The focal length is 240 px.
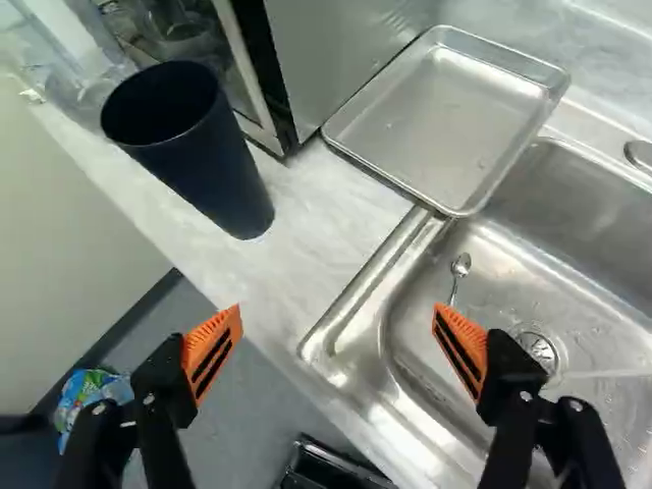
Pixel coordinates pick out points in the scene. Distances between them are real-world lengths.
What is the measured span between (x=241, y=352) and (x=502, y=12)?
116.0cm

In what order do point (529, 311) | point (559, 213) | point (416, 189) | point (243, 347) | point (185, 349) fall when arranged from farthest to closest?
point (243, 347)
point (529, 311)
point (559, 213)
point (416, 189)
point (185, 349)

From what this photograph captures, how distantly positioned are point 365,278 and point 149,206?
1.032 feet

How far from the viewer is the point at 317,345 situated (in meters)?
0.253

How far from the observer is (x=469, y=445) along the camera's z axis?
21.2 centimetres

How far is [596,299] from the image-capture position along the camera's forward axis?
41.1cm

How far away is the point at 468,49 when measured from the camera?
0.378 meters

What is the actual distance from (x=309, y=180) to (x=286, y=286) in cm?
14.3

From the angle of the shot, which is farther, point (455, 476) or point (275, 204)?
point (275, 204)

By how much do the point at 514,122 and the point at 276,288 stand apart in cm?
38.5

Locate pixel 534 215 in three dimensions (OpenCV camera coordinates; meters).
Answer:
(0.346, -0.068, 0.411)

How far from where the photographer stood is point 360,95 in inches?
13.61

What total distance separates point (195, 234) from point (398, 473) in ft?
1.124

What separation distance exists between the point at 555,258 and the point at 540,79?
0.969 feet

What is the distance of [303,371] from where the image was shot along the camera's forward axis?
0.816ft

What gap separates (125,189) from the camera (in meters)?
0.345

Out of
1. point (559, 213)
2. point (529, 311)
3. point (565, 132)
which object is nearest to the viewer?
point (565, 132)

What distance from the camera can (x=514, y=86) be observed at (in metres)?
0.345

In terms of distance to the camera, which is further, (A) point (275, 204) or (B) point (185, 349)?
(A) point (275, 204)

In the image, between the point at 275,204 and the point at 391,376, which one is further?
the point at 275,204

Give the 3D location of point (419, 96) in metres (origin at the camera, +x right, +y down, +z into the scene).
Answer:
(0.125, -0.236, 0.353)

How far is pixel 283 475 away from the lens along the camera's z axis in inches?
31.81

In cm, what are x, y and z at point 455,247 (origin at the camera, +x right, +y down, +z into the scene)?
(23.5, -1.5, 46.7)
